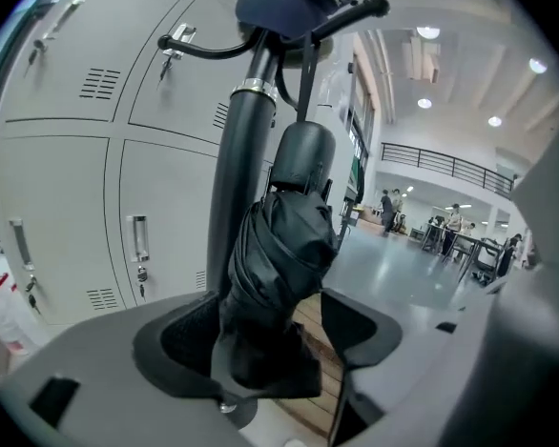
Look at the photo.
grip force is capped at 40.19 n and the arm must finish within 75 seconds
Tell me the distance between the point at (341, 129) and the coat rack located at (238, 168). A rough figure will do. -> Close to 767 millimetres.
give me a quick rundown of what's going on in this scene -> a folded umbrella hangs on a dark stand right in front of the gripper, with pale metal lockers behind it on the left. on the right there's a big open room with a shiny floor, ceiling lights and an upper railing. a few people are standing or sitting near tables in the background.
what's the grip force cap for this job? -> 40.19 n
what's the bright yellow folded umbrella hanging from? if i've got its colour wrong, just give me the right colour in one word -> black
How do the coat rack located at (238, 168) and the point at (150, 224) compare, which is closer to the camera? -> The coat rack located at (238, 168).
